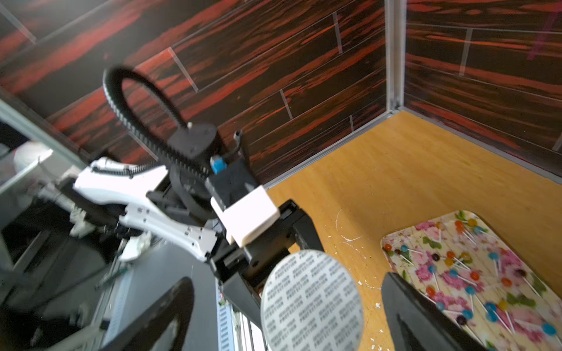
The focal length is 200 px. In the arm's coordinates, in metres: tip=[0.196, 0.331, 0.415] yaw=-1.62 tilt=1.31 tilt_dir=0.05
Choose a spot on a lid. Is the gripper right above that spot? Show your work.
Lid: at (313, 303)
Spot straight below the gripper: (294, 295)
Offset right in the picture ≈ 0.008 m
Offset up in the picture ≈ -0.004 m
Picture right, in the arm's axes = (cos(yaw), sin(yaw)) = (cos(-1.62), sin(-1.62)) = (-0.049, -0.999)
Picture up, in the arm's axes = (-sin(yaw), cos(yaw)) = (0.999, -0.049)
Move = offset right · picture right + offset up · picture up = 0.008 · (-0.049, -0.999) + (-0.004) · (0.999, -0.049) = (-0.004, -0.008) m
New position = tip + move = (0.196, 0.331) + (-0.004, -0.008) = (0.192, 0.323) m
Distance to move = √((-0.004)² + (-0.008)²) = 0.009 m
Lined up (within 0.02 m)? 0.009 < 0.02, so yes
